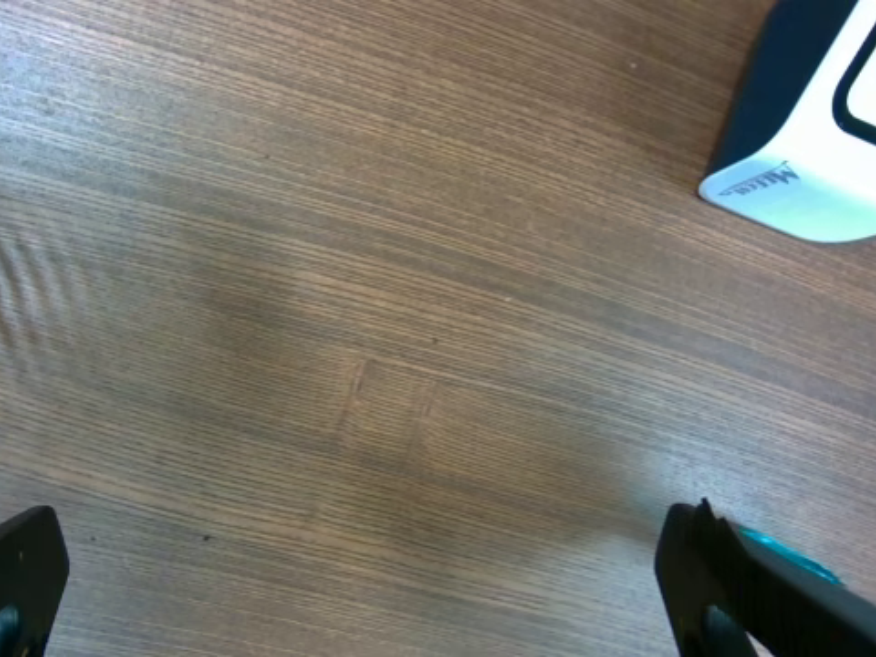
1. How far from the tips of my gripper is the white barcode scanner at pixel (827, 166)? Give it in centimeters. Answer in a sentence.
The gap from the gripper tips to the white barcode scanner at pixel (827, 166) is around 27 centimeters.
